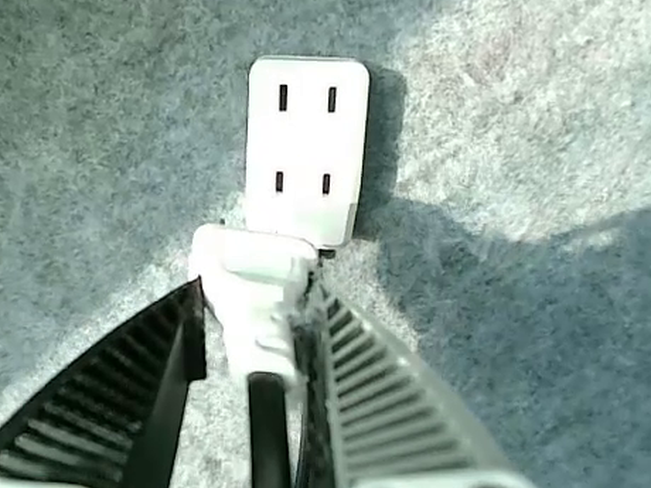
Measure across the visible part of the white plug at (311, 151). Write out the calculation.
Actual size ≈ 3.0 cm
Edge pixels: (246, 149), (363, 154)
Size in pixels = sqrt((363 - 246)^2 + (154 - 149)^2) = 117 px
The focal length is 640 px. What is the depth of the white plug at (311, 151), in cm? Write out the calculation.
Distance = focal length * actual size / size in pixels = 640 * 3.0 / 117 = 16.4 cm
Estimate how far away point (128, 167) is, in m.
0.188
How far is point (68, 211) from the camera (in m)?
0.194
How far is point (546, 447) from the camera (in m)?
0.200
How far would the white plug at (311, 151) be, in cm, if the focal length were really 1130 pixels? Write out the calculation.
Distance = focal length * actual size / size in pixels = 1130 * 3.0 / 117 = 29.0 cm
